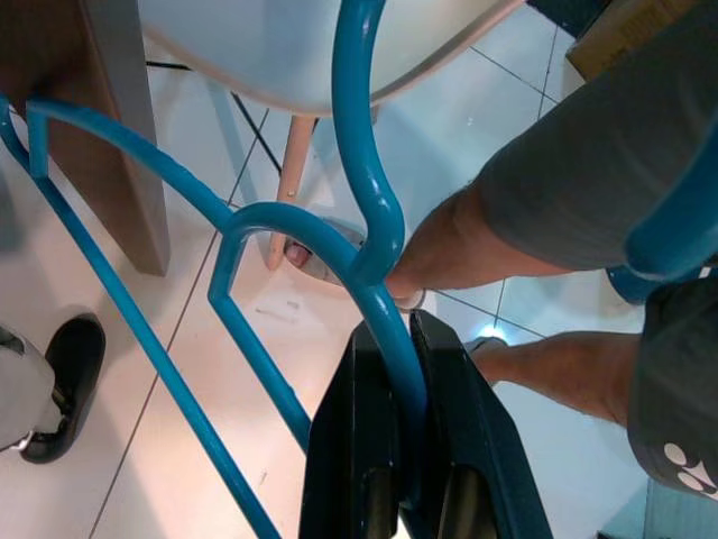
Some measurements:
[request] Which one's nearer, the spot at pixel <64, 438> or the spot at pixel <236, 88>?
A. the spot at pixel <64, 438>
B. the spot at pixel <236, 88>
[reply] B.
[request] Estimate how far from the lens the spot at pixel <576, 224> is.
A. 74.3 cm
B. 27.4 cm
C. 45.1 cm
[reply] B.
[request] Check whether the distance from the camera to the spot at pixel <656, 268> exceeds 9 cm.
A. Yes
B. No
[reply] B.
